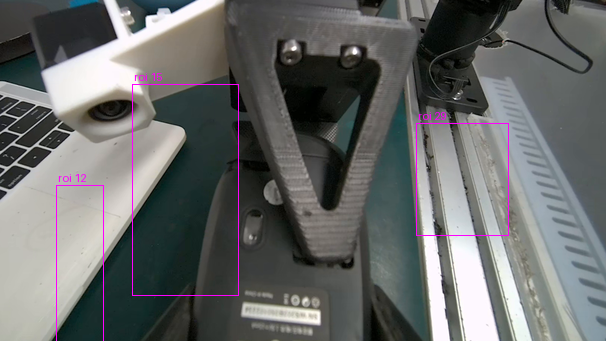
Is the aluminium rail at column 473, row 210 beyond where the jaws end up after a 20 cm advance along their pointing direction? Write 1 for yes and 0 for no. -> 0
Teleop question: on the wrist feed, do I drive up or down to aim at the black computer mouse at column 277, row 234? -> up
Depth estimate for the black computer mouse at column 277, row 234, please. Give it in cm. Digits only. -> 8.2
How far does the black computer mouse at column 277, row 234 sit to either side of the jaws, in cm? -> left: 0.2
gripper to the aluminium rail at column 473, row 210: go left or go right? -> right
